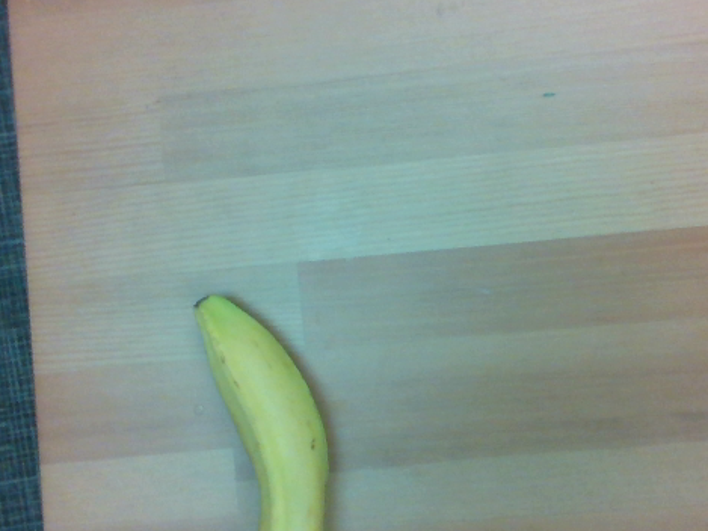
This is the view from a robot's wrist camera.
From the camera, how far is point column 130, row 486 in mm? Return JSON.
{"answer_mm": 444}

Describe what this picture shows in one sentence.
A yellow banana with a slightly green tip lies on a light wooden surface, with a dark textured material visible along the left edge.

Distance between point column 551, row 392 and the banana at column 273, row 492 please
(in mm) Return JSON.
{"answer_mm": 138}

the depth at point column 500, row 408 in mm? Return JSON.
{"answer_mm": 431}

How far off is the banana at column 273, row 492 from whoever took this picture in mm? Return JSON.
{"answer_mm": 413}

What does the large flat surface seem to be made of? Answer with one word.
Wood

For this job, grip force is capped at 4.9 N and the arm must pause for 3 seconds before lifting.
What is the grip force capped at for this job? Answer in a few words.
4.9 N

